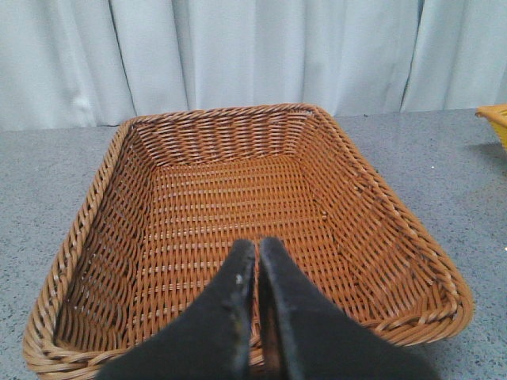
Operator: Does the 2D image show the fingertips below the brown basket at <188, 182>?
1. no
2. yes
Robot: 2.
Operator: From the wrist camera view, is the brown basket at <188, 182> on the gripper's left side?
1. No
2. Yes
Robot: 2.
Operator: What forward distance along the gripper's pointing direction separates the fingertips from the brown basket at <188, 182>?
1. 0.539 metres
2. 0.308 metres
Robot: 2.
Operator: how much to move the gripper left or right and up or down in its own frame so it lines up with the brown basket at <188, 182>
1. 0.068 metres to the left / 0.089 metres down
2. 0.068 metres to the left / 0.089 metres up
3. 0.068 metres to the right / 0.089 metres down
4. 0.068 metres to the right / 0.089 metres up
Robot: 1.
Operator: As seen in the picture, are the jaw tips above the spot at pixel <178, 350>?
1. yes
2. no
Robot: 1.
